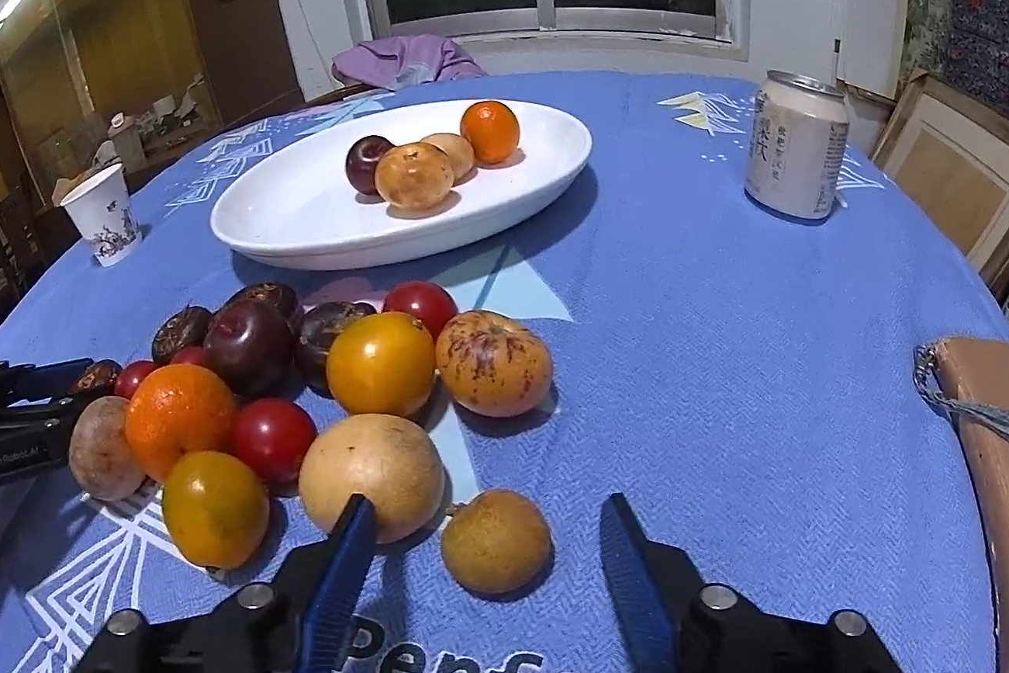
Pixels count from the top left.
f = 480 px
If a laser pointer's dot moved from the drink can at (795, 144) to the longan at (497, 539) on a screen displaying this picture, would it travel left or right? left
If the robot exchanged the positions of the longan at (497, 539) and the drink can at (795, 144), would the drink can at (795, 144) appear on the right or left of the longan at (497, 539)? left
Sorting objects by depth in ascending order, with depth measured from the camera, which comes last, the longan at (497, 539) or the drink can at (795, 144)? the drink can
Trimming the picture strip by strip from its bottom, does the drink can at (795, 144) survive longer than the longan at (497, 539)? yes
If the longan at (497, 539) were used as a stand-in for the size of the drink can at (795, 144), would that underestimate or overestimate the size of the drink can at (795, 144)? underestimate
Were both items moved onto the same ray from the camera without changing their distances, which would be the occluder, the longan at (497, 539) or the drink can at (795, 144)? the longan
